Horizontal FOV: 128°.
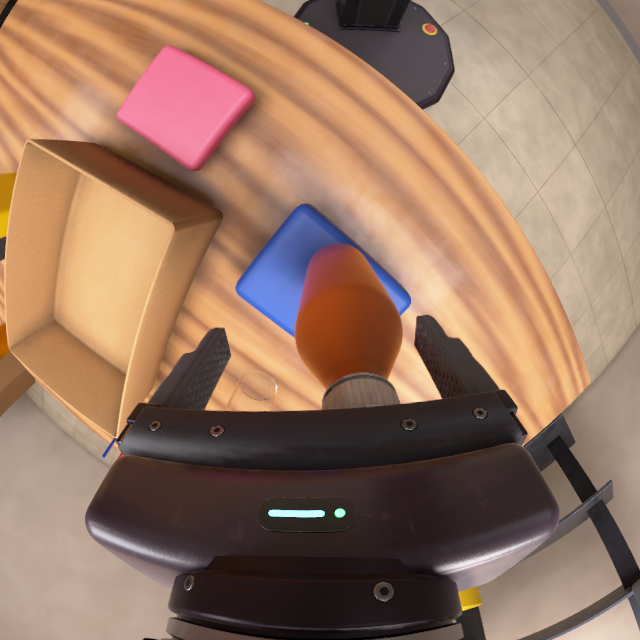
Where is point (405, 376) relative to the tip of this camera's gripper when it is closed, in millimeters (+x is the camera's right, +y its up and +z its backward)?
(131, -77, -255)

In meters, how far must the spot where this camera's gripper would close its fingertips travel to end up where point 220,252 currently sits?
0.240

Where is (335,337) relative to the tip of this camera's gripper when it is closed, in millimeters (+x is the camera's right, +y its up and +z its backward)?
(7, 2, 30)

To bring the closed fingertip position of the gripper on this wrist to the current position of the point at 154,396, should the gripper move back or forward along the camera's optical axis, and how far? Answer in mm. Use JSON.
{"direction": "back", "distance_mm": 62}

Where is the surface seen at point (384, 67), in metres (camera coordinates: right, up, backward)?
(0.182, 0.712, -0.568)

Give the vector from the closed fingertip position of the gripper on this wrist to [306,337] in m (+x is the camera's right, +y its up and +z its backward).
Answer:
(-0.007, 0.000, 0.013)

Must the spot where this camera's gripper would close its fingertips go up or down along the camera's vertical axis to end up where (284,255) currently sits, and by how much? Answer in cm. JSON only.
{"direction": "up", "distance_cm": 7.7}

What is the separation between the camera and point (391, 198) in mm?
313

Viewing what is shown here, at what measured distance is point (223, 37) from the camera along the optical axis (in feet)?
0.717

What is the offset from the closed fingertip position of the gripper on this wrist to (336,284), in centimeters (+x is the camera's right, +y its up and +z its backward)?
(0.9, 3.0, 0.5)

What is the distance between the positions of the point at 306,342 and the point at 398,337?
50mm

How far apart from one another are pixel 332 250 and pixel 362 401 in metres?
0.180

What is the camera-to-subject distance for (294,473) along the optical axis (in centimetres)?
5.7

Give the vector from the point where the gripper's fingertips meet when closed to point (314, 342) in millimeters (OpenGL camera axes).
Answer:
(-3, -2, 21)

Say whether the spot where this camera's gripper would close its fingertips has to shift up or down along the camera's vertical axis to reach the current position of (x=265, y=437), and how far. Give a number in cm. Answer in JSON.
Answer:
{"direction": "down", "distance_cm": 2.0}

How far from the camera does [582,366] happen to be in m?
0.418

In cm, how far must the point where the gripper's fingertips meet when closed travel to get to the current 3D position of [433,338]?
6.4

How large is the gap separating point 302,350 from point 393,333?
50mm

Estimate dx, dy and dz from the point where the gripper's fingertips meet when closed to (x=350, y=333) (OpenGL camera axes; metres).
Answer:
(0.014, 0.003, 0.032)

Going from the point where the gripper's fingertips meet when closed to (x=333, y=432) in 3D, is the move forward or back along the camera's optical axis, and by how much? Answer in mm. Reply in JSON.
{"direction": "back", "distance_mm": 96}
